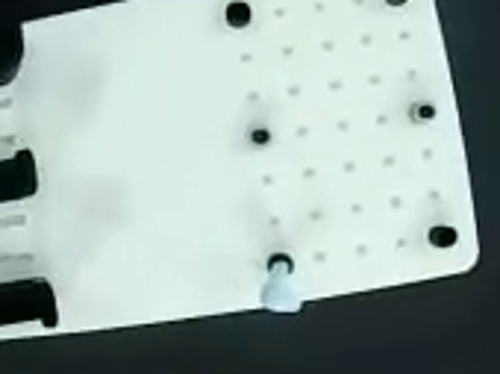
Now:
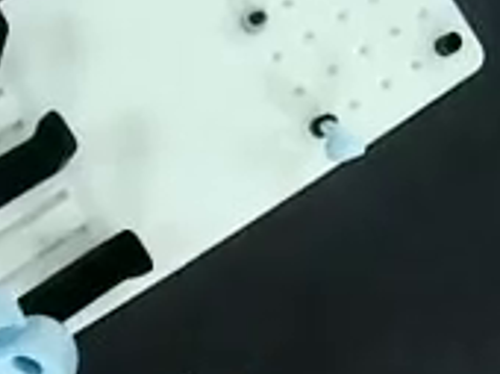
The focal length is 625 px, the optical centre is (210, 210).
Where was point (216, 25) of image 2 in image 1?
[224, 125]
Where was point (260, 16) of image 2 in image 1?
[265, 135]
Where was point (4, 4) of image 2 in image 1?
[30, 27]
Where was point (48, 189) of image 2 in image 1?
[8, 210]
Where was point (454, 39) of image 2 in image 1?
[449, 234]
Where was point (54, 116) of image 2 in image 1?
[27, 154]
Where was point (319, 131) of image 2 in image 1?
[271, 267]
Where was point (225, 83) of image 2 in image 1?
[205, 185]
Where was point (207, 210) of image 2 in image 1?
[137, 293]
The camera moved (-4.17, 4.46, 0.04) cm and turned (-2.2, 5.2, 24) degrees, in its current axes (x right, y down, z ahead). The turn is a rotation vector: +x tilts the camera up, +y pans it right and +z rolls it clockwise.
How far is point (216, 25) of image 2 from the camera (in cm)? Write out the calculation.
Match in image 1: (224, 125)
Lens distortion: too large to triangulate
Estimated depth ≈ 29.0 cm
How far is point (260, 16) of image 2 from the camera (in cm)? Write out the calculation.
Match in image 1: (265, 135)
Lens distortion: too large to triangulate
Estimated depth ≈ 28.4 cm
